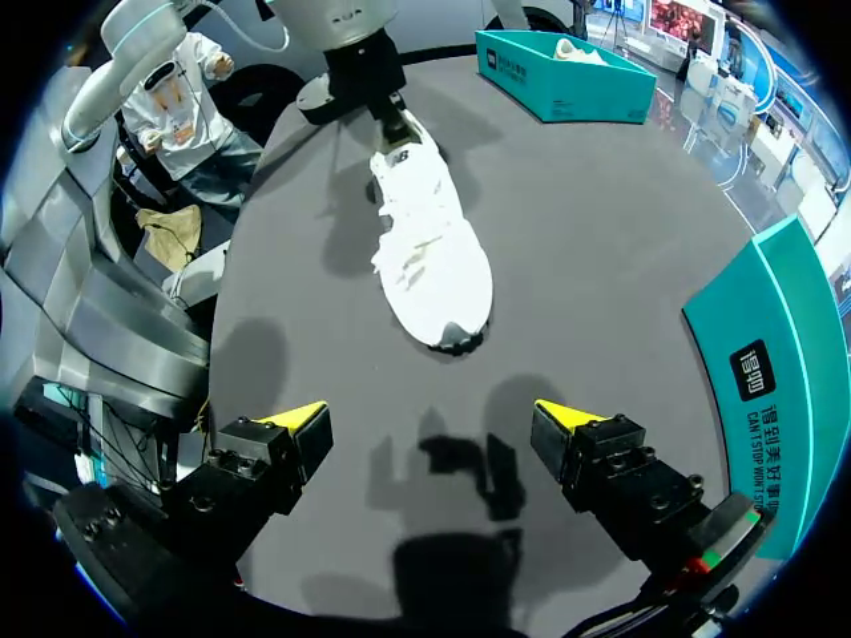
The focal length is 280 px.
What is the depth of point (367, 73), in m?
0.193
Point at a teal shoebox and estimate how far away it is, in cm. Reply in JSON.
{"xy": [563, 92], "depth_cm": 36.2}
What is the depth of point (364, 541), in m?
0.192
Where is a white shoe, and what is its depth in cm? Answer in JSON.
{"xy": [430, 262], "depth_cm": 24.8}
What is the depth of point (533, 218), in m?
0.324
